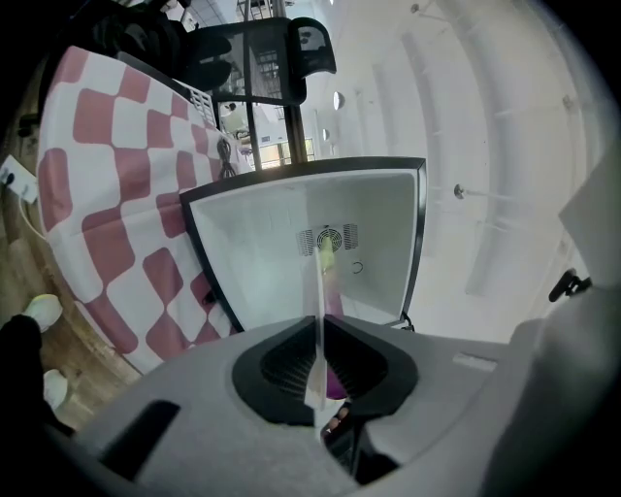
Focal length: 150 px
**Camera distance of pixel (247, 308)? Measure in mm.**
375

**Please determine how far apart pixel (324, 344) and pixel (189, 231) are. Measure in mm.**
307

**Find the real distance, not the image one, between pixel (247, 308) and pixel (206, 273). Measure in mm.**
161

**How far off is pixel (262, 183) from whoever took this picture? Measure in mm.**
219

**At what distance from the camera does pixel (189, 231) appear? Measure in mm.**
239

